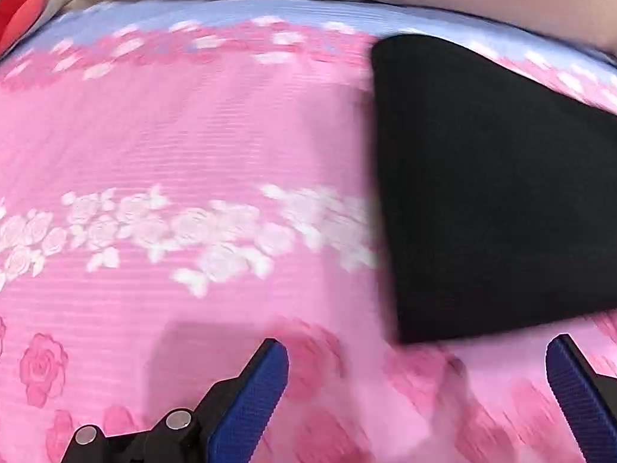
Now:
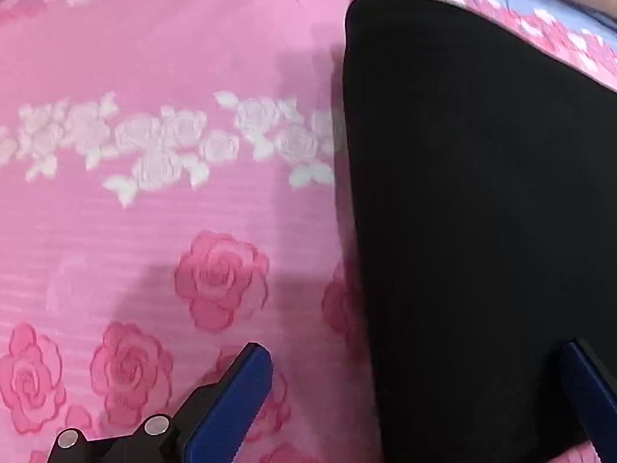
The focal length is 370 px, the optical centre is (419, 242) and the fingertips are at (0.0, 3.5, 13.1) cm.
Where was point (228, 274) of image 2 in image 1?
[300, 348]
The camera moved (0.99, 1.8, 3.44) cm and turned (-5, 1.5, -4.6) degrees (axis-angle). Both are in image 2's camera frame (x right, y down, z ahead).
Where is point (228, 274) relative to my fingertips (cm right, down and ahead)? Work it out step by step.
Same point in image 1: (300, 348)
Lens distortion: too large to triangulate
Estimated depth ≈ 11.6 cm
Right of the camera ≈ -6.6 cm
Down from the camera ≈ 1.1 cm
From the fingertips = (right, down, depth) - fingertips = (-6.6, 1.1, 11.6) - (0.0, 3.5, 13.1) = (-6.6, -2.4, -1.5) cm
Between the fingers? no
